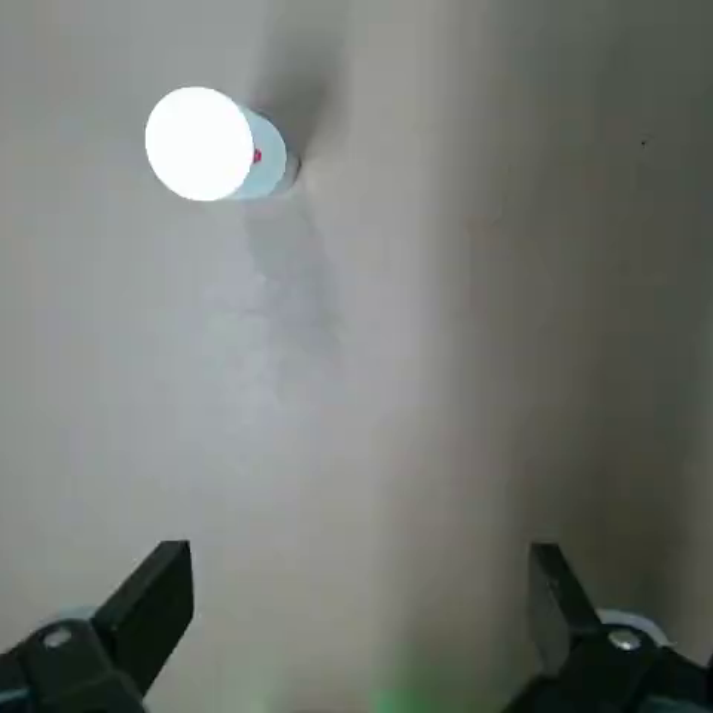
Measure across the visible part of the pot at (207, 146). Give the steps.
Actual size ≈ 5.8 cm
Edges: (192, 200), (244, 106)
Size in pixels = √((244 − 192)² + (200 − 106)²) = 107 px
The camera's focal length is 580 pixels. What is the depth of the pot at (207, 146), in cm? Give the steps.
Distance = focal length × actual size ÷ size in pixels = 580 × 5.8 ÷ 107 = 31.4 cm
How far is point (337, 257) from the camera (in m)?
0.51
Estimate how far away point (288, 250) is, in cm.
50.5
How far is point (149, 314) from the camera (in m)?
0.52
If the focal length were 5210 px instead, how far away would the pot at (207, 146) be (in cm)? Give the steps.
Distance = focal length × actual size ÷ size in pixels = 5210 × 5.8 ÷ 107 = 282.4 cm
